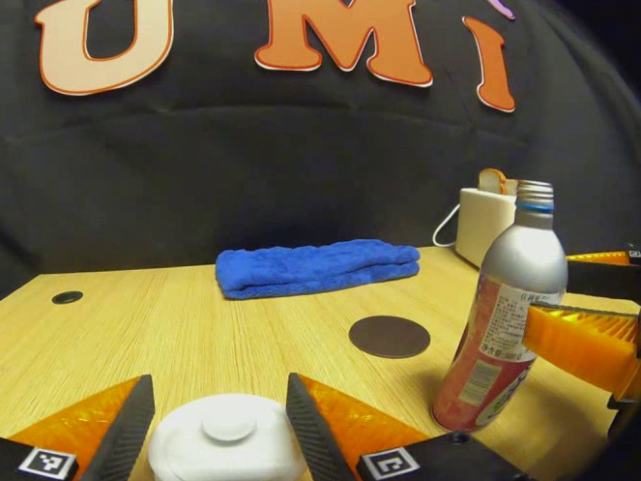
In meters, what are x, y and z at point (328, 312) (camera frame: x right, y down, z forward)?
(0.014, 0.106, 0.404)

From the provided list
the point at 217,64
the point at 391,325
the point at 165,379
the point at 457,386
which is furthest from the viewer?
the point at 217,64

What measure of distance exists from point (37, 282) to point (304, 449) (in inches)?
25.45

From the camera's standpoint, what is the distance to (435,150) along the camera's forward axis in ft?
1.895

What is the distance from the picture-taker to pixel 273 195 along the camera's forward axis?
0.553m

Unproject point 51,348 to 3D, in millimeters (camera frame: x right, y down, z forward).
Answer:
(-296, 146, 233)

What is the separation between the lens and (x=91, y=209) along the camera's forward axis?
464 mm

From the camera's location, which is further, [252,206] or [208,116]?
[252,206]

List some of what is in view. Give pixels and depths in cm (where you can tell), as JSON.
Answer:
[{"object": "white teacup lid", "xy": [225, 458], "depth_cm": 9.9}, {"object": "wooden table", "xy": [136, 337], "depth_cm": 29.9}, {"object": "bottle", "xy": [505, 309]}, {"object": "folded blue towel", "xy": [315, 267], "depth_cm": 50.2}, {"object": "dark round coaster", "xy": [389, 337], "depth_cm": 33.2}]

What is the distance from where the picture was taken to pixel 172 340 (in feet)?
1.002

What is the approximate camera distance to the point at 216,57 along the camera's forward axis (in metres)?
0.427

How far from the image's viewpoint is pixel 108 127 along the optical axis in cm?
42.0

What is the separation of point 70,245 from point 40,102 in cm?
34.8

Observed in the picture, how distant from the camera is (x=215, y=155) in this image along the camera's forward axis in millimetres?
498

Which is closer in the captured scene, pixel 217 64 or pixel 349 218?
pixel 217 64

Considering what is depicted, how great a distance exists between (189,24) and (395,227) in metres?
0.594

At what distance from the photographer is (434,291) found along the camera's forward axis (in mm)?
466

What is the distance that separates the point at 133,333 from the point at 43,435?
0.963ft
